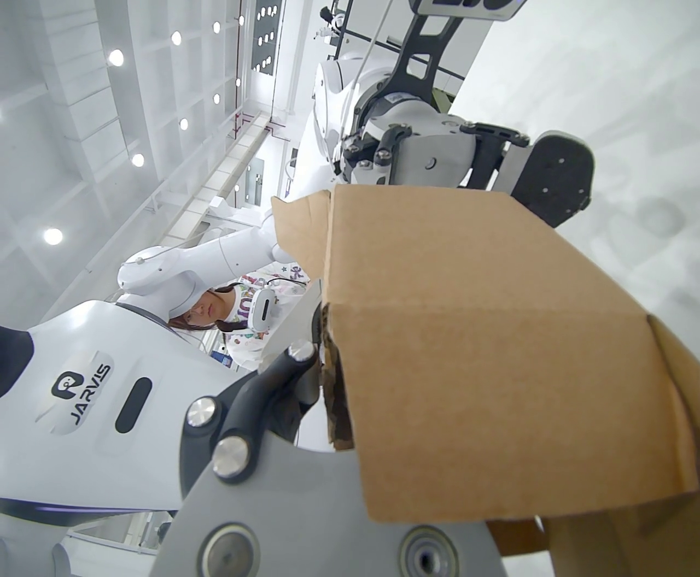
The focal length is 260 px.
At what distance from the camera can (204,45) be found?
4772 mm

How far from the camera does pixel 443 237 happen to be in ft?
0.270

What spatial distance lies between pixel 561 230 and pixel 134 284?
62.4cm

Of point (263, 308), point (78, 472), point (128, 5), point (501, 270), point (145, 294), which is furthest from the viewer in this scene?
point (128, 5)

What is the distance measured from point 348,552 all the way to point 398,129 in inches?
7.13

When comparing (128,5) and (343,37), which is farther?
(128,5)

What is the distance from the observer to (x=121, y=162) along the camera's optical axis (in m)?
4.202

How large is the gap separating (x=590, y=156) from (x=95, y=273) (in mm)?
5670

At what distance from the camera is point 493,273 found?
0.066m

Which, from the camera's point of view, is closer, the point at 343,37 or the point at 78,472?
the point at 78,472

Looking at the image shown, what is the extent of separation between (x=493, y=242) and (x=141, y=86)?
19.298ft

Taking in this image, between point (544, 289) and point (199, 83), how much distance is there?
271.15 inches

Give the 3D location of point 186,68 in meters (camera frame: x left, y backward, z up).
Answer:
(2.885, -4.604, 3.838)

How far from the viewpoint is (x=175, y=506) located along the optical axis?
34.6cm

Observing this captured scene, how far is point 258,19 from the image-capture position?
513.2cm

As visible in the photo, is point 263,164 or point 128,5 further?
point 263,164

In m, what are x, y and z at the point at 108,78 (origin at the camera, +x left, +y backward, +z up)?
(3.685, -3.771, 3.096)

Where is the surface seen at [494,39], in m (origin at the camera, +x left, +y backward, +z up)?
(-0.232, -0.366, 0.357)

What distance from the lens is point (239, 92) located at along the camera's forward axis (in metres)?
6.017

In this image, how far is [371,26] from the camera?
1.200 metres

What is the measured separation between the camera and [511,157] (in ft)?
0.499

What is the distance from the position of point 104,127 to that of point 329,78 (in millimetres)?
5673

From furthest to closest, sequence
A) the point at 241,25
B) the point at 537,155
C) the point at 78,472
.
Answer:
the point at 241,25, the point at 78,472, the point at 537,155
